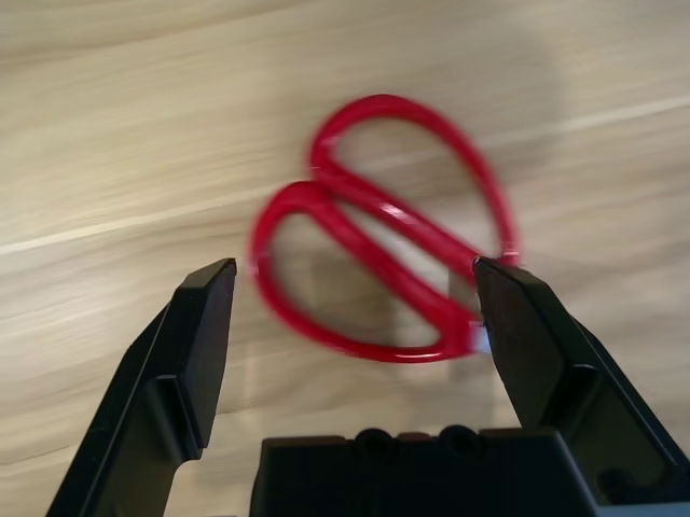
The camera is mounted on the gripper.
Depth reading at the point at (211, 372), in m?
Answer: Approximately 0.098m.
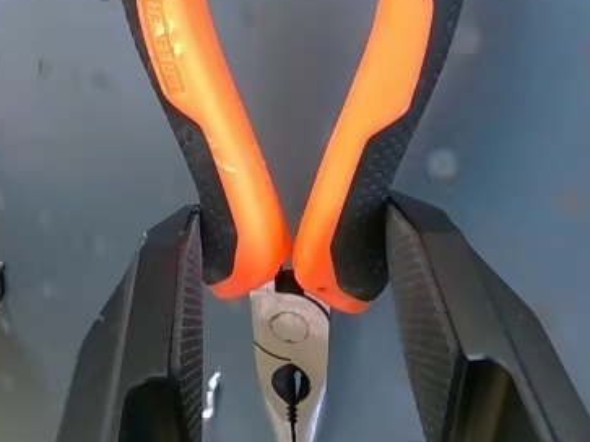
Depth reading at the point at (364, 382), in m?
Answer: Approximately 0.189m.
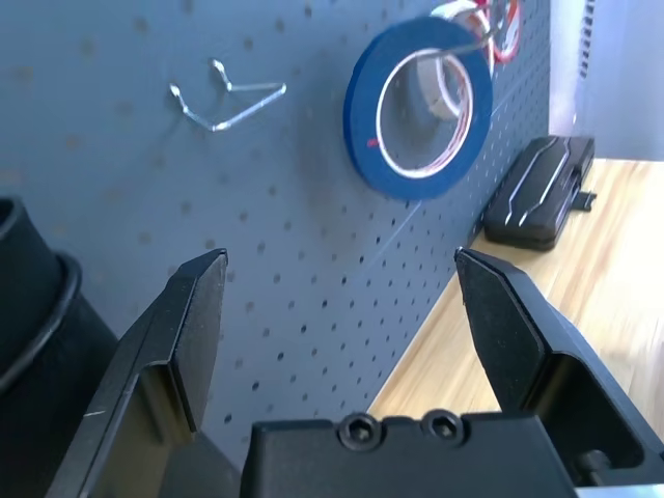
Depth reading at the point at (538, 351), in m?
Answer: Approximately 0.084m.
